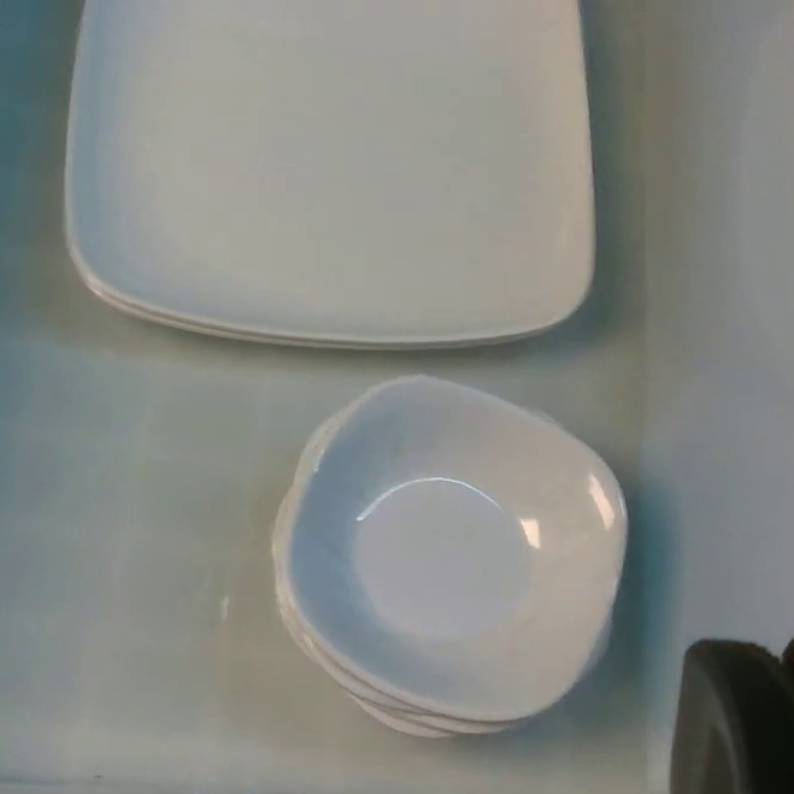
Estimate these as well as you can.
(1) What distance separates the stacked dishes from the camera in cm?
Solution: 42.7 cm
(2) need width of the stacked dishes
Report lengths in cm.
Solution: 13.0 cm
